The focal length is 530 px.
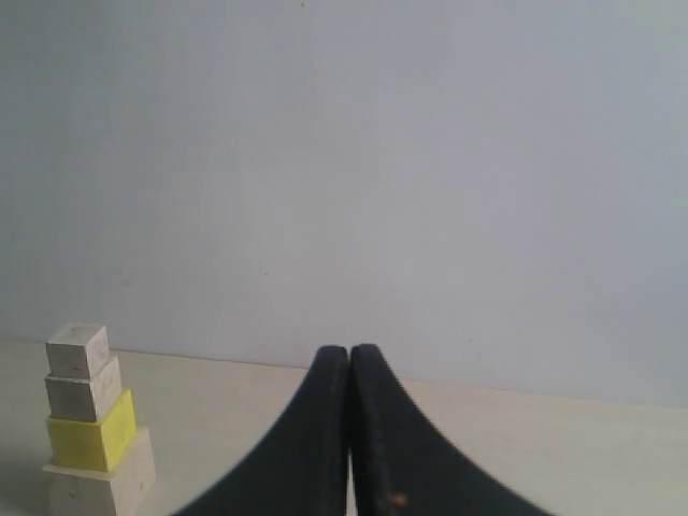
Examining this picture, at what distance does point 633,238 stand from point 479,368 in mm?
276

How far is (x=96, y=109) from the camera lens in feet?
2.41

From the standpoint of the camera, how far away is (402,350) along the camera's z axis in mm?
796

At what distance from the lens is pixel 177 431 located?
723 mm

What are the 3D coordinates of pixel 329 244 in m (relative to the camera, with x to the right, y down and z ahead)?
(-0.017, 0.011, 0.751)

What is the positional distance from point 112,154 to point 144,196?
72 mm

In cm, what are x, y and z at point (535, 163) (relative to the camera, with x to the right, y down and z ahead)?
(24.1, -9.1, 66.2)

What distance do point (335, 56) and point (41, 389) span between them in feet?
2.15

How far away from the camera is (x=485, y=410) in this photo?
2.476 feet

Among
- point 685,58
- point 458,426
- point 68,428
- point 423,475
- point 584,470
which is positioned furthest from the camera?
point 458,426

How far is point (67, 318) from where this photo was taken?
88.0cm

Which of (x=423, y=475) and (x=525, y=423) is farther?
(x=525, y=423)

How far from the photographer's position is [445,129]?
0.67 metres

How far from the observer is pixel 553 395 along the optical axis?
2.568 ft

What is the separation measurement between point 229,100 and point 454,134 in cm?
29.4

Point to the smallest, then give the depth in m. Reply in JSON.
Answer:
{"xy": [75, 352], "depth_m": 0.506}

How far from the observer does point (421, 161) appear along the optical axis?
0.69 m

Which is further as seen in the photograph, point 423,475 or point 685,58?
point 685,58
